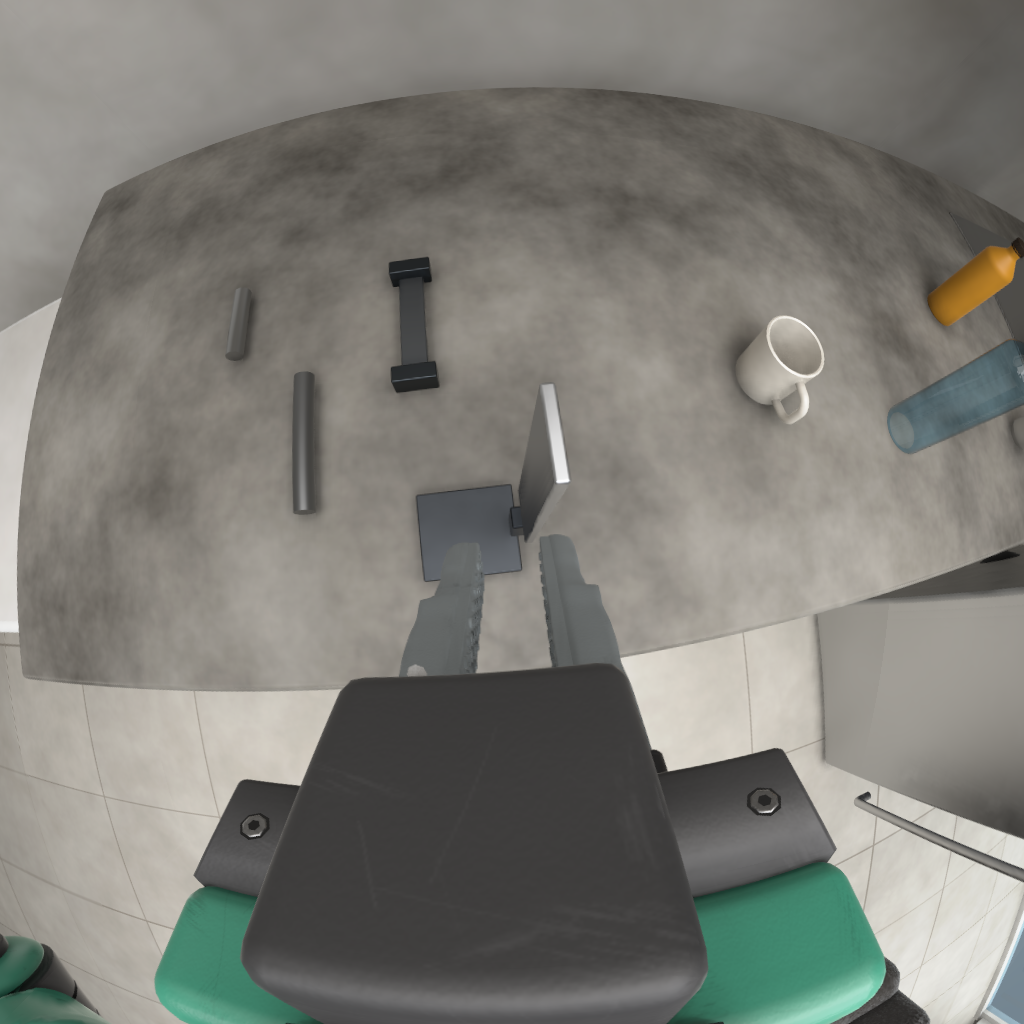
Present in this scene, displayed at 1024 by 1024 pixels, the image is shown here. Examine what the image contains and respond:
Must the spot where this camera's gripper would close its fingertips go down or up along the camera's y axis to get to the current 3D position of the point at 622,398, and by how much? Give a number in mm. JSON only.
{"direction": "up", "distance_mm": 145}

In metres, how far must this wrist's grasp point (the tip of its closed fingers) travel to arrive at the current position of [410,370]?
0.383

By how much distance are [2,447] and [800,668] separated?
7.277 feet

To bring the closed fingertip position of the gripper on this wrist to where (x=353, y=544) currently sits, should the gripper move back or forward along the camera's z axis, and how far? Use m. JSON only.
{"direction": "forward", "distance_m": 0.321}

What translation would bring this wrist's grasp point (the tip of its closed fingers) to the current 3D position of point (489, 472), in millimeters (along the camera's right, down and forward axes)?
(-23, -58, 340)

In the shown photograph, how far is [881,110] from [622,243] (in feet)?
3.984

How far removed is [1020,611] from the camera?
1.951 ft

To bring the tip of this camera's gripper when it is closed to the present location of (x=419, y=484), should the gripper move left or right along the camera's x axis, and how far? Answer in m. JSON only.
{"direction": "left", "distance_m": 0.097}

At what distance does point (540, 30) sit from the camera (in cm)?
67.4

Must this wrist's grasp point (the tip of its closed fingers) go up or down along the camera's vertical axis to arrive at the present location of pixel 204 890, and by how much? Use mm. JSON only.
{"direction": "down", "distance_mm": 30}

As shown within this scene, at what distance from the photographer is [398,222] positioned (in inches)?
22.39

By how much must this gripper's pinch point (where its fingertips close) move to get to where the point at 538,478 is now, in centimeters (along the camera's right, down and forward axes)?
(1.5, -3.6, 10.1)

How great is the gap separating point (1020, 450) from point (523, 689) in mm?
1108

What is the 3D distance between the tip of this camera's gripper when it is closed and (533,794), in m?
0.135

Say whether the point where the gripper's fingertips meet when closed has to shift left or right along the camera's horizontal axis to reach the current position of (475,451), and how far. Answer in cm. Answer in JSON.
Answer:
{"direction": "left", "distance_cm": 3.8}

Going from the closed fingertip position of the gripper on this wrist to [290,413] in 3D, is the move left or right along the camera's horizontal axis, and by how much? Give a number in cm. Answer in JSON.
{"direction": "left", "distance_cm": 25.6}

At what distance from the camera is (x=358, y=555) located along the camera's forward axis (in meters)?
0.487

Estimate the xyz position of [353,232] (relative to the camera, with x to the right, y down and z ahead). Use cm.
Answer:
(-21.7, -38.3, 56.4)

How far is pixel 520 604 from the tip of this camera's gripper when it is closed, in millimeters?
325

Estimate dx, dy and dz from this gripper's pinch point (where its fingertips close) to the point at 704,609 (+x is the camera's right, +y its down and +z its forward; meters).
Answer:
(0.208, 0.088, 0.321)
